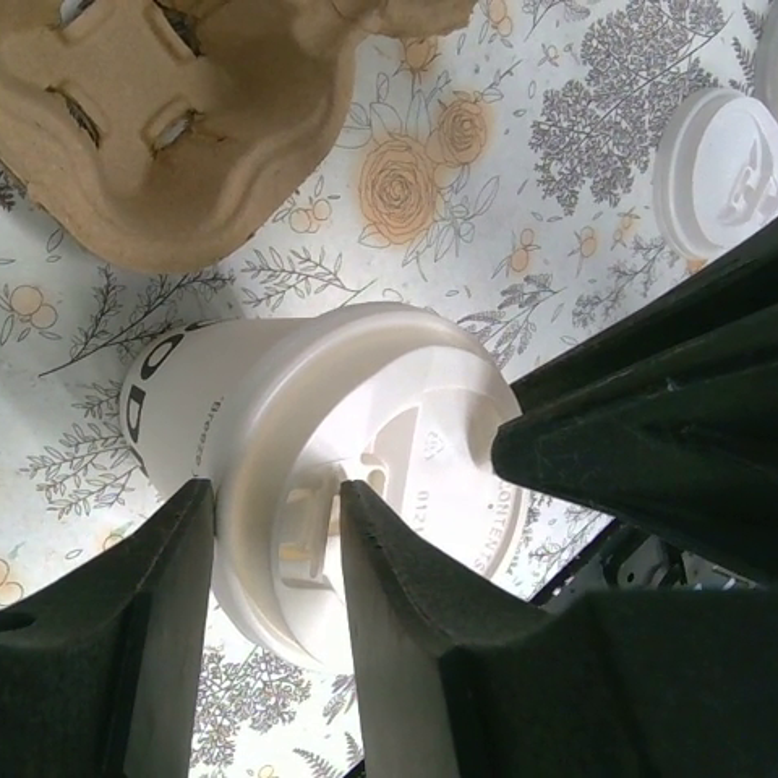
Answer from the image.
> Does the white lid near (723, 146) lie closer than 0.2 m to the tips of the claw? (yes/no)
no
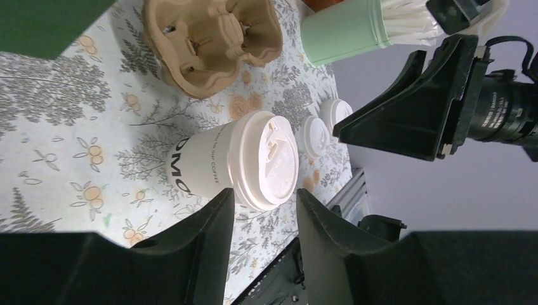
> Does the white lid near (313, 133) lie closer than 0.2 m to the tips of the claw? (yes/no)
no
